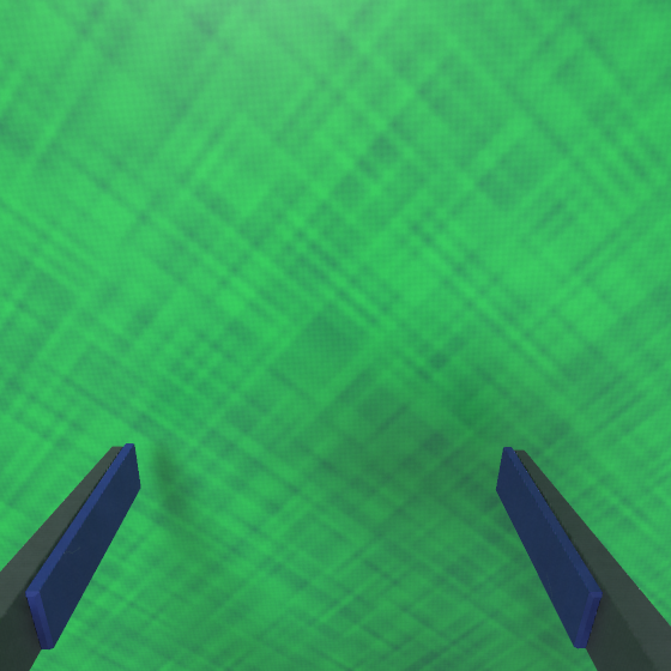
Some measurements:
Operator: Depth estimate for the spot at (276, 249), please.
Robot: The distance between the lens and the spot at (276, 249) is 9.3 centimetres.
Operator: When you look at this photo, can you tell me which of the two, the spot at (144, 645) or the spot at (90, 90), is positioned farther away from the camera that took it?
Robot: Depth comparison of the spot at (144, 645) and the spot at (90, 90): the farther is the spot at (144, 645).
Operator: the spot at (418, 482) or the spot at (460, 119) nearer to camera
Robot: Depth-wise, of the spot at (418, 482) and the spot at (460, 119), the nearer is the spot at (460, 119).
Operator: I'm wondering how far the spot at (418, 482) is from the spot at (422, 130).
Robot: distance from the spot at (422, 130) to the spot at (418, 482) is roughly 7.6 centimetres
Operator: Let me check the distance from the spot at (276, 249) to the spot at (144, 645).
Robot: The distance of the spot at (276, 249) from the spot at (144, 645) is about 11.6 centimetres.
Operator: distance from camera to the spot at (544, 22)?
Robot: From the viewpoint of this photo, the spot at (544, 22) is 7.9 centimetres away.
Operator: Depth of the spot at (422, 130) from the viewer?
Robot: The image puts the spot at (422, 130) at a depth of 8.5 centimetres.
